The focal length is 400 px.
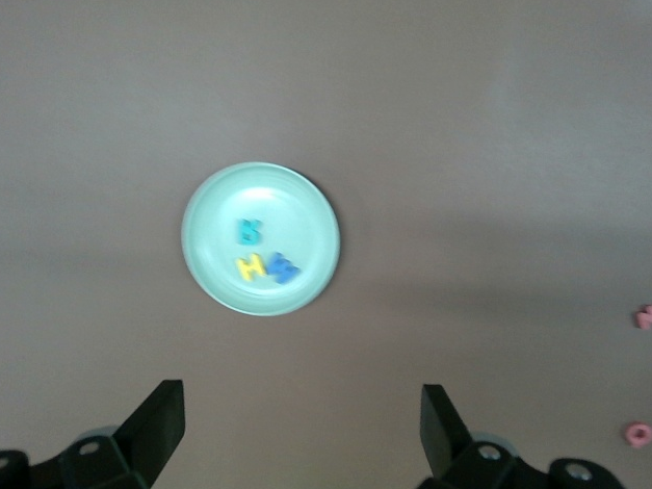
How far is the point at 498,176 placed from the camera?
1.714 feet

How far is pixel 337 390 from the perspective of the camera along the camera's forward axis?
1.900 ft

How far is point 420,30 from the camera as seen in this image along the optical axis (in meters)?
0.496

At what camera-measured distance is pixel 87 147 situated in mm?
530

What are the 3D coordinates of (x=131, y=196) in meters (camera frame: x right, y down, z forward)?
(-0.260, -0.065, 0.540)

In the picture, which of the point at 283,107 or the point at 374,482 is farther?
the point at 374,482

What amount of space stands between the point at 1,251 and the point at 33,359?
0.533 ft

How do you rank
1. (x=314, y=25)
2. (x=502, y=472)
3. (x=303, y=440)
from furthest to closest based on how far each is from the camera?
(x=303, y=440)
(x=314, y=25)
(x=502, y=472)

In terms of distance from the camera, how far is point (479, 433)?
0.585m

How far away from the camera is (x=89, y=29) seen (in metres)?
0.506

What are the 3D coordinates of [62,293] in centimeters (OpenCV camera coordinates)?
(-37.1, 7.0, 56.6)

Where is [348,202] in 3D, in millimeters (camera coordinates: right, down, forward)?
(30, -55, 533)

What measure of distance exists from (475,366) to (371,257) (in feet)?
0.718

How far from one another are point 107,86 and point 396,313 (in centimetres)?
48.3

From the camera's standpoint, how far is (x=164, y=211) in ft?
1.779

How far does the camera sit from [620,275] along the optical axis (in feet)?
1.774

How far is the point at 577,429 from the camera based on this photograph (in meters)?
0.580

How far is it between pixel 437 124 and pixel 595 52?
0.209 meters

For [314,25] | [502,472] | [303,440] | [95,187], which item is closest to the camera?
[502,472]

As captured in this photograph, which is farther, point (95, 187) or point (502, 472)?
point (95, 187)

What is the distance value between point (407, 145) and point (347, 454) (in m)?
0.454

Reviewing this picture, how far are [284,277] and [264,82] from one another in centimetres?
25.1
